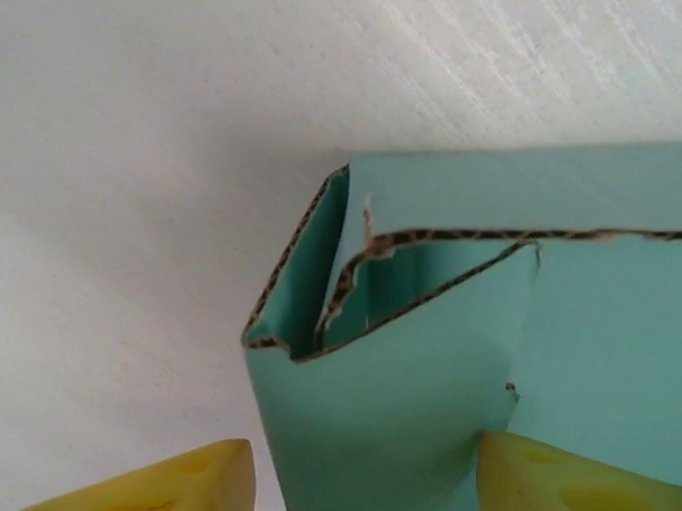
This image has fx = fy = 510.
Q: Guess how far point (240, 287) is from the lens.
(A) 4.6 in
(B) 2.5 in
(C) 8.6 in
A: A
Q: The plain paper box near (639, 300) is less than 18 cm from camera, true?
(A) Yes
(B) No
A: A
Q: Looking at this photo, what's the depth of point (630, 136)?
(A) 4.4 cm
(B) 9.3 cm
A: B
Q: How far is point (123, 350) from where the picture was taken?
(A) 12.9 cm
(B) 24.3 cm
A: A
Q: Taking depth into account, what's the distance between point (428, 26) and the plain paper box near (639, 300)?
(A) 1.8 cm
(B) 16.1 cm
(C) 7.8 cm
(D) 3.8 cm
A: C
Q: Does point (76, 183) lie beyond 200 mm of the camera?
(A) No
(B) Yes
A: A
